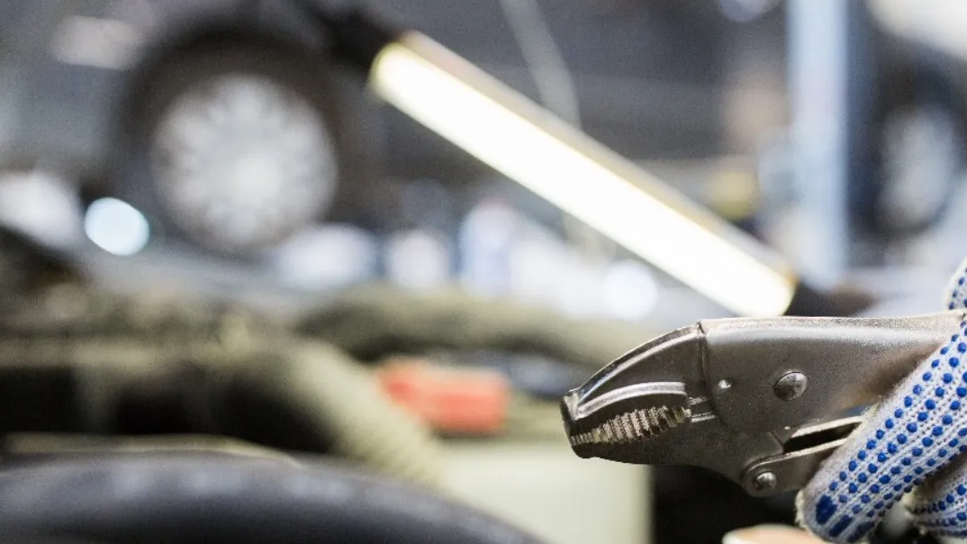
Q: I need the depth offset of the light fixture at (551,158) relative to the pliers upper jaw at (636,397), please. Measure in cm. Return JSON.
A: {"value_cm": 41.1}
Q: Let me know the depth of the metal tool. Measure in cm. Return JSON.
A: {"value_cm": 38.5}
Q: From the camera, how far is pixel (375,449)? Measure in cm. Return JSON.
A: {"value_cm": 80.1}
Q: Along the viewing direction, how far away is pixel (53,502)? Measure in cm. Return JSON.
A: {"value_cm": 29.8}
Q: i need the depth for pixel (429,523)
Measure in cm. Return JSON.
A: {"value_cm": 32.1}
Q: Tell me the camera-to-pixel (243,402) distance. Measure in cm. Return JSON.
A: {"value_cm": 83.5}
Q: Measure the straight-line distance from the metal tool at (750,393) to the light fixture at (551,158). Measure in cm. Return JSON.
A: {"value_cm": 42.8}
